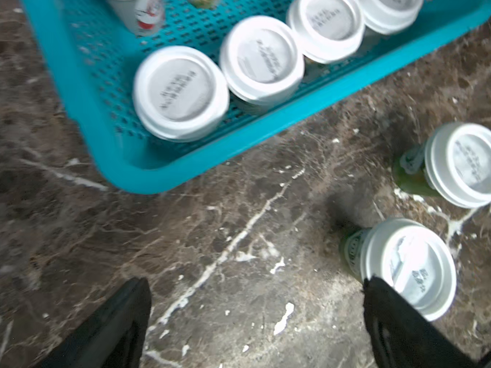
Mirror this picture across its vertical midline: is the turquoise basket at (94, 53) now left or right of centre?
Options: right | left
right
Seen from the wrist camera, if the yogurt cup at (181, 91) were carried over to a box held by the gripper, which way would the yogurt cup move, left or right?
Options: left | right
right
